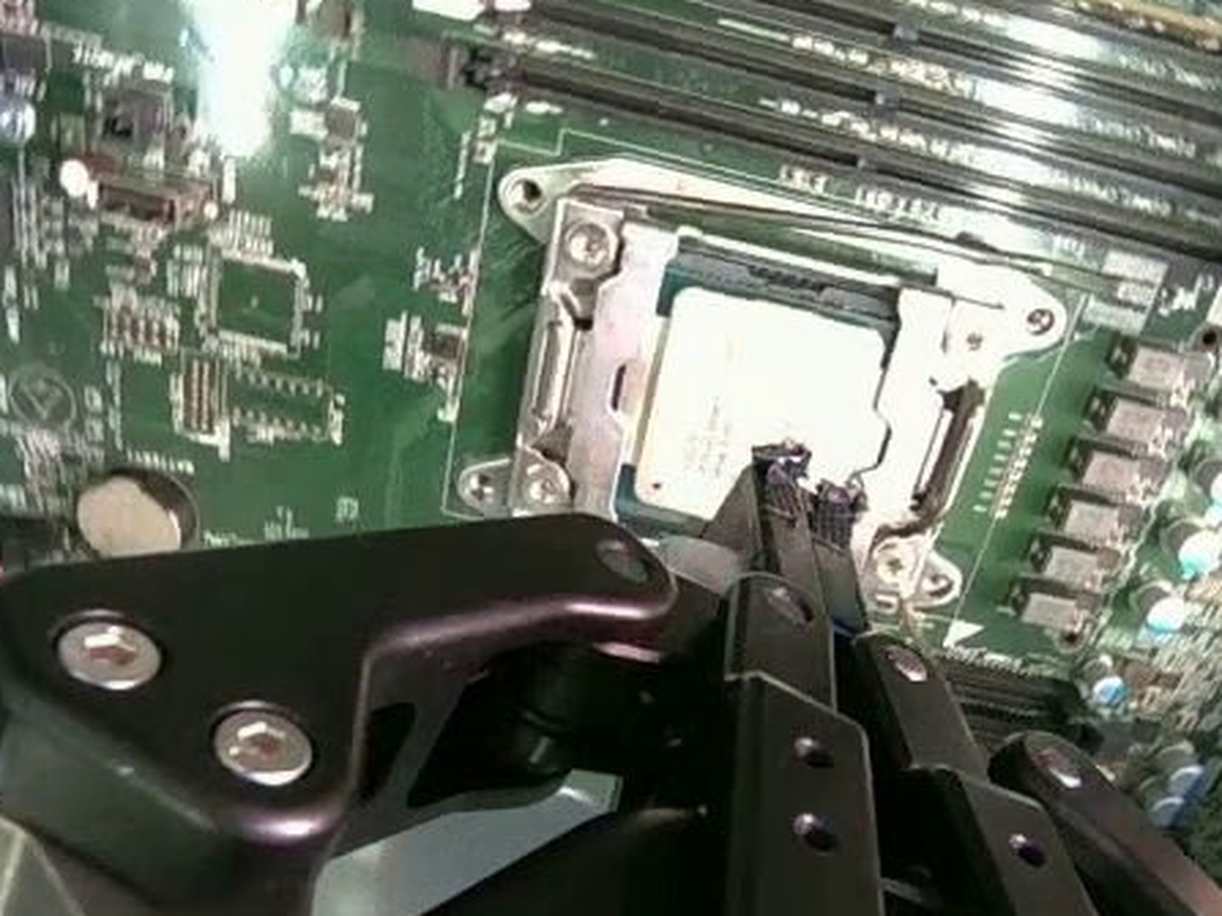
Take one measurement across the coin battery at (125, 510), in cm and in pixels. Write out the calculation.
True size ≈ 2.3 cm
Edge pixels: (71, 515), (191, 505)
Size in pixels = √((191 − 71)² + (515 − 505)²) = 120 px
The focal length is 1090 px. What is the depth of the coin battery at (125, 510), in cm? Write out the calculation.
Distance from the camera = focal length × true size / size in pixels = 1090 × 2.3 / 120 = 20.9 cm
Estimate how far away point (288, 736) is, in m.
0.074
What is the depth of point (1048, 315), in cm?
19.6
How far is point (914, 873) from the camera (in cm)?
10.1
